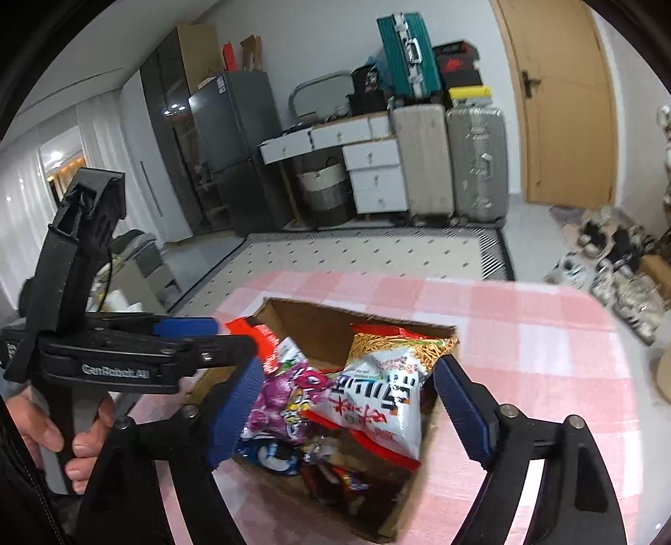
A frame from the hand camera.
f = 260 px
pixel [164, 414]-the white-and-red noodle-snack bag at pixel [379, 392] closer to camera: The white-and-red noodle-snack bag at pixel [379, 392].
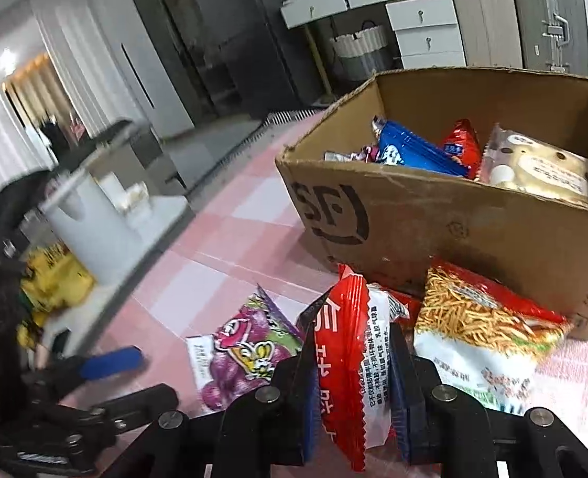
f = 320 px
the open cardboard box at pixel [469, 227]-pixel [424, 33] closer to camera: The open cardboard box at pixel [469, 227].
